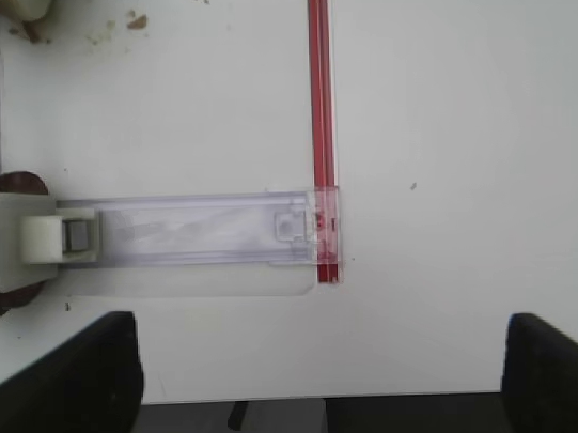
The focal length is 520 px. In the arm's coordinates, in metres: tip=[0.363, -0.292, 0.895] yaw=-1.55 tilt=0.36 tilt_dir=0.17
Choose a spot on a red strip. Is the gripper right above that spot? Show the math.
Red strip: pixel (318, 17)
Where the gripper would land: (335, 269)
Offset right in the image ≈ -0.009 m
Offset up in the image ≈ 0.124 m
Image right, in the arm's axes = (cos(yaw), sin(yaw)) = (cos(-1.55), sin(-1.55)) = (0.021, -1.000)
Image up, in the arm's axes = (-sin(yaw), cos(yaw)) = (1.000, 0.021)
Move = offset right * image right + offset up * image up = -0.009 * (0.021, -1.000) + 0.124 * (1.000, 0.021) = (0.124, 0.012) m
Target = tip + move = (0.363, -0.292) + (0.124, 0.012) = (0.487, -0.280) m
Length of the move = sqrt(0.124^2 + 0.012^2) = 0.125 m
Lined up (within 0.02 m)? 0.125 >= 0.02, so no
